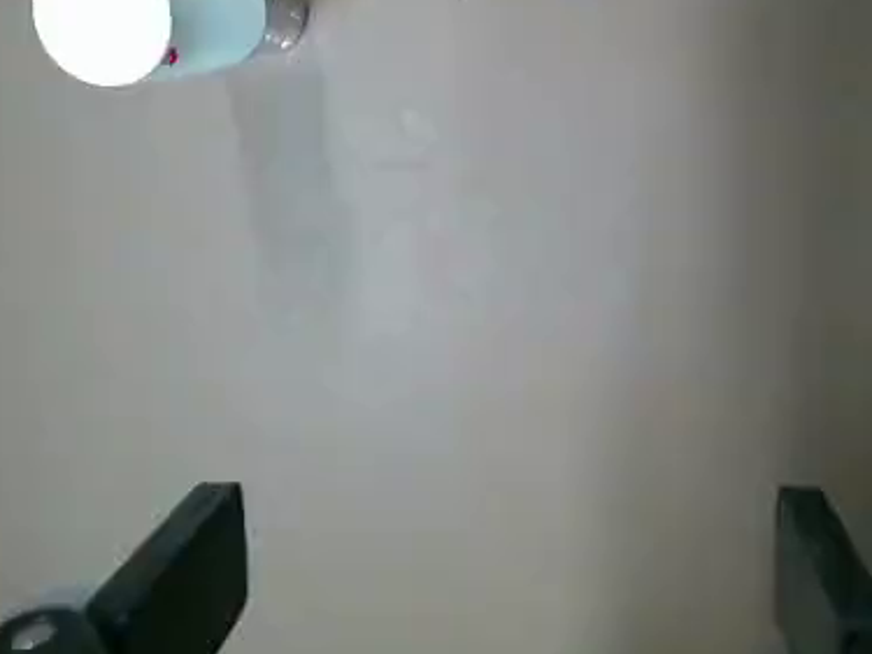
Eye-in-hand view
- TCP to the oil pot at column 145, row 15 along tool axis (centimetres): 22.8
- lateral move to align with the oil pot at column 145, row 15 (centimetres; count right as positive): -16.9
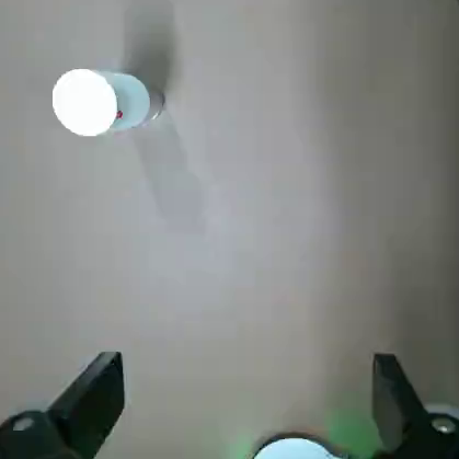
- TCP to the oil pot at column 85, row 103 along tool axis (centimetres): 24.3
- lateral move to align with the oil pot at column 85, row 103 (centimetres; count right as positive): -16.6
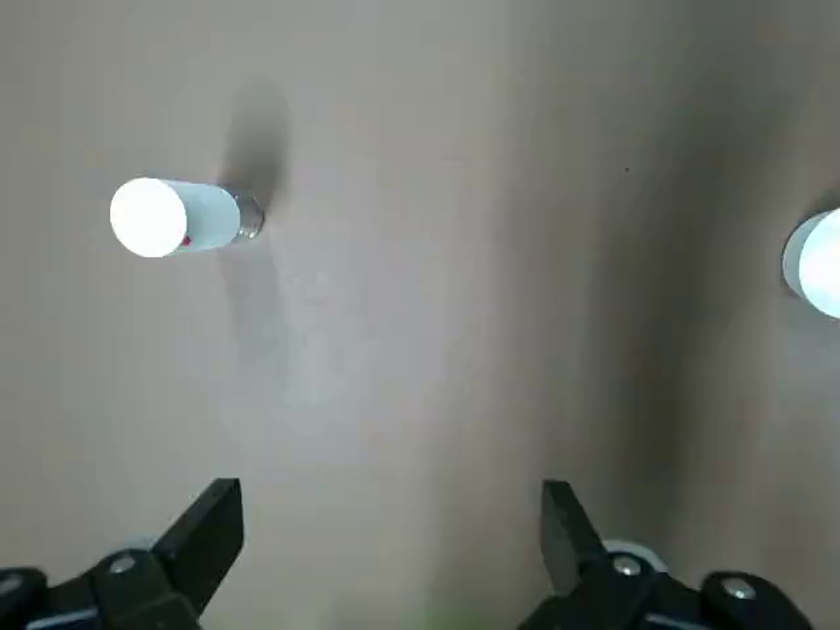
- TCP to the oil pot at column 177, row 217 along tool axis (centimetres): 23.7
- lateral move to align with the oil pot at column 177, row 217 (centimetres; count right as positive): -18.0
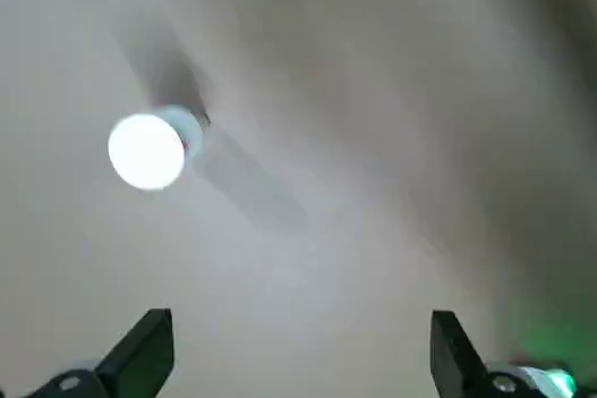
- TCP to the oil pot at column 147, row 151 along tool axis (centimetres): 20.8
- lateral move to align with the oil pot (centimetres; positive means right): -14.3
